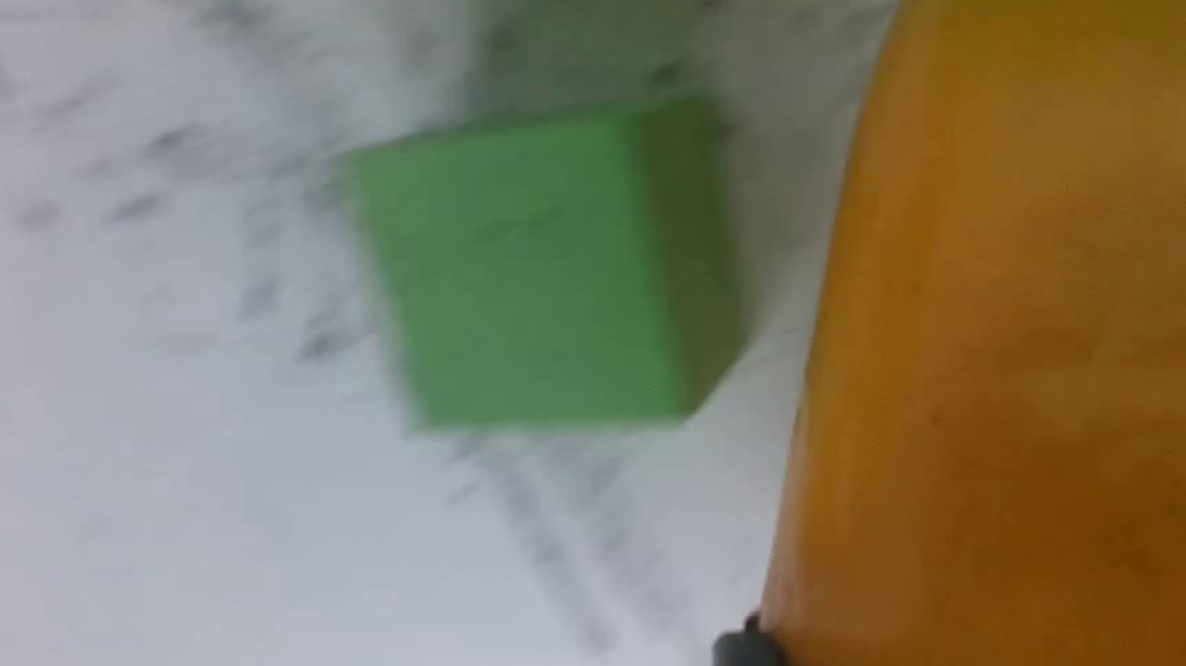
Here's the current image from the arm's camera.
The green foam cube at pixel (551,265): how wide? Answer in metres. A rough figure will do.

Probably around 0.05 m.

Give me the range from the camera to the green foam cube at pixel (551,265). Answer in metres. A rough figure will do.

Roughly 0.13 m from the viewpoint.

